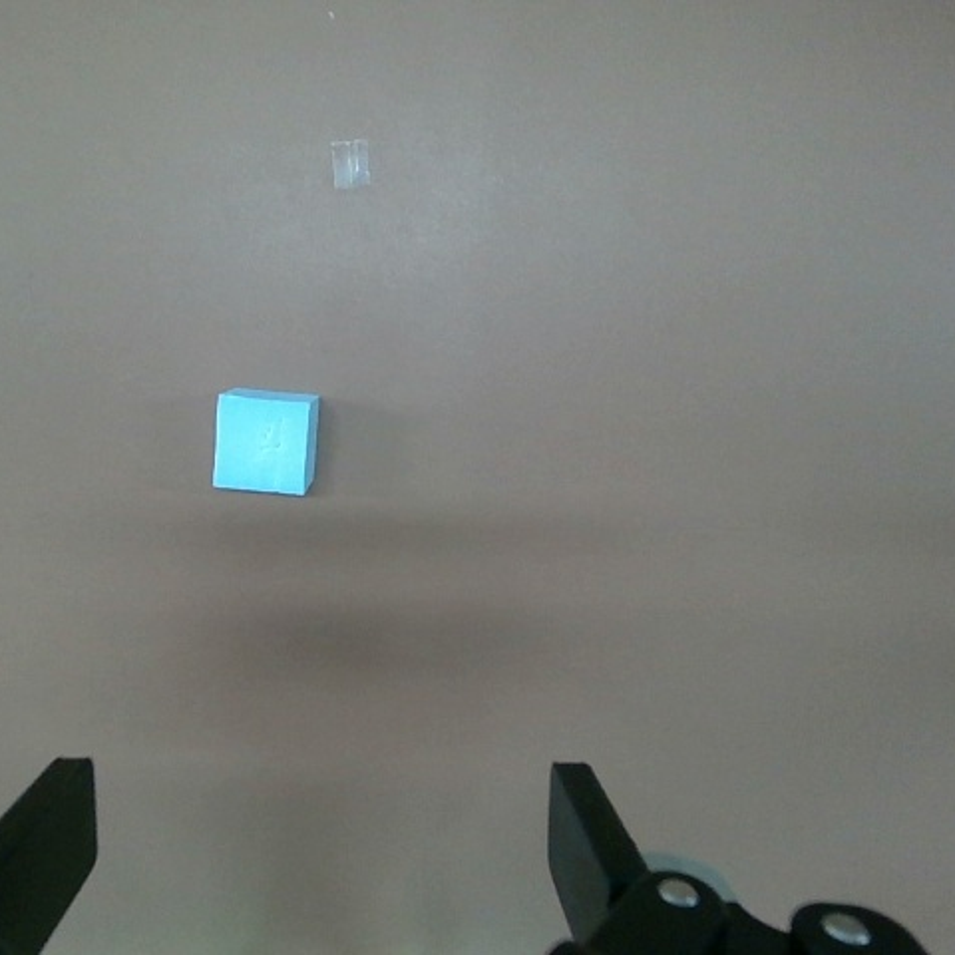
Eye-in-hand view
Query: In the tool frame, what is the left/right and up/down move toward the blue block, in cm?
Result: Left by 6.1 centimetres, up by 5.4 centimetres
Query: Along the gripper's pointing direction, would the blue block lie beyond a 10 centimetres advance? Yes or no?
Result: Yes
